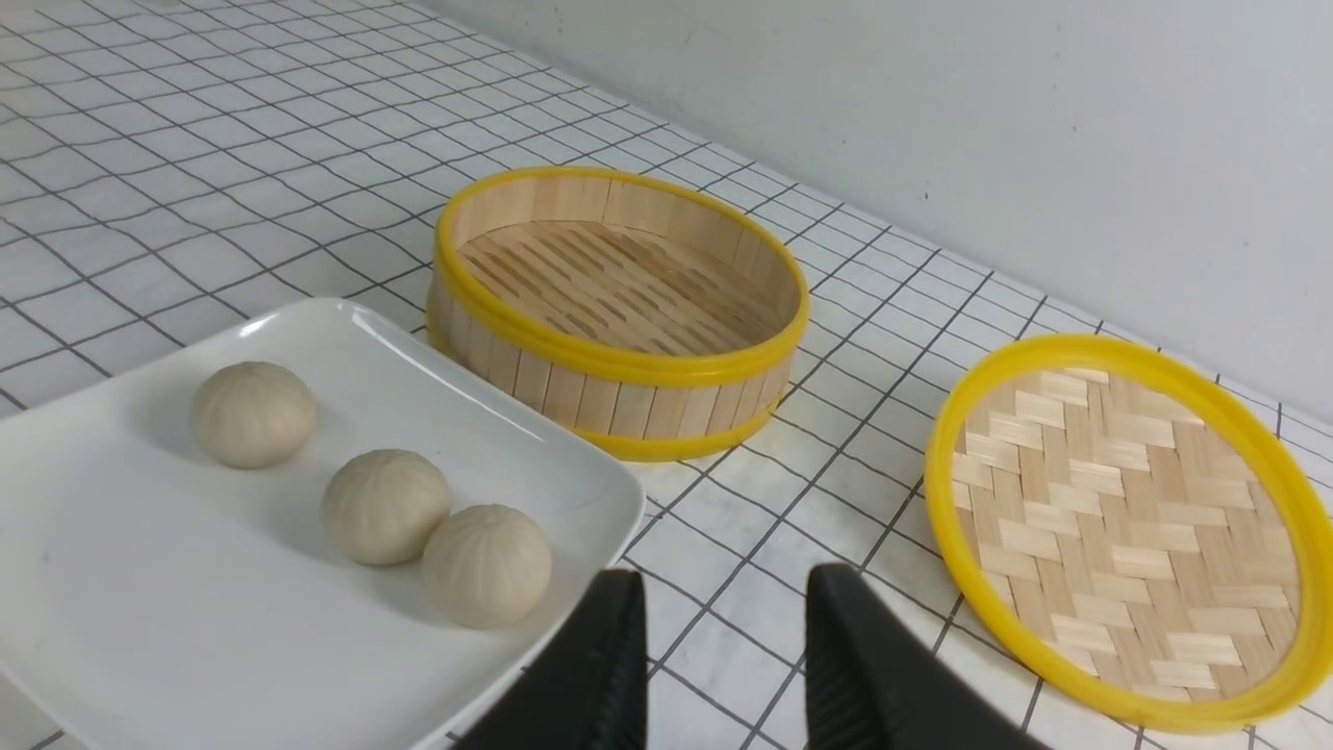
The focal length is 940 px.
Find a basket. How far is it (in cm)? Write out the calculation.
Location: (618, 303)
Edges: (450, 202), (780, 394)
Size in pixels = √((780 − 450)² + (394 − 202)²) = 382 px
True size ≈ 22.3 cm
Distance = focal length × true size / size in pixels = 940 × 22.3 / 382 = 54.9 cm
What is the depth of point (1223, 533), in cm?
49.5
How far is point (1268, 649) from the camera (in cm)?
44.6
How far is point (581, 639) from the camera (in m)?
0.10
